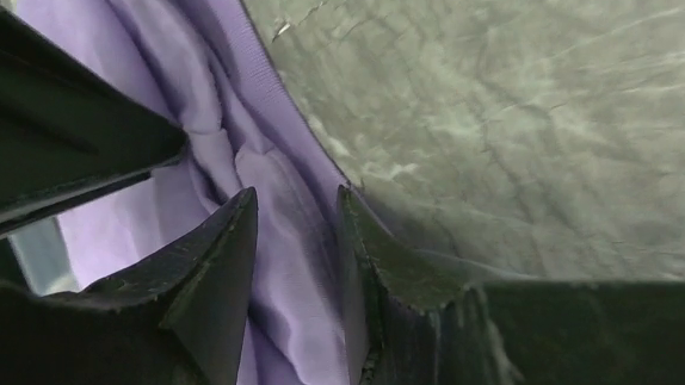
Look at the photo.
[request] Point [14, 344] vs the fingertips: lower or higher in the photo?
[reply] lower
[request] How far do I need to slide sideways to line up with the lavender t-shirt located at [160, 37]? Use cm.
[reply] left: 5 centimetres
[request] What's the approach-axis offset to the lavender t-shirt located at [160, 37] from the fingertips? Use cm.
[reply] 7 centimetres
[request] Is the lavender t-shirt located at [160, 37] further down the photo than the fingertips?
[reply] no
